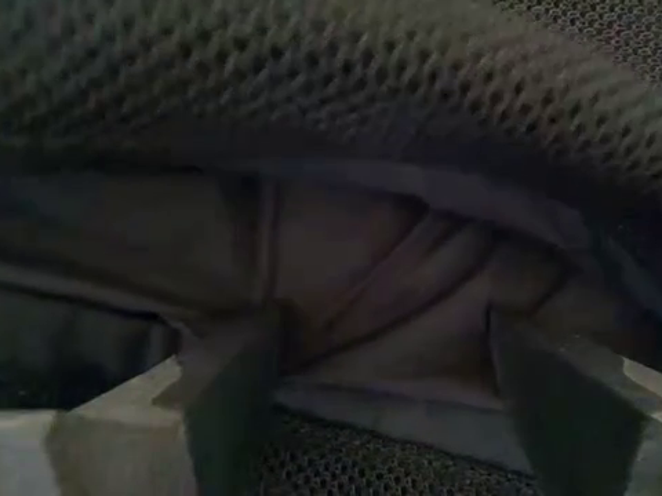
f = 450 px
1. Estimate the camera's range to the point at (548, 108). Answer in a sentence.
It's 7.2 cm away.
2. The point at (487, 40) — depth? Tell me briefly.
7.1 cm or so.
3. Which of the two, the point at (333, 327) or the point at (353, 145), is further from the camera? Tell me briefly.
the point at (333, 327)
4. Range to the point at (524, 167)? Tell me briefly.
Roughly 7.9 cm from the viewpoint.
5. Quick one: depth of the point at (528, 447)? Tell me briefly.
8.5 cm from the camera.
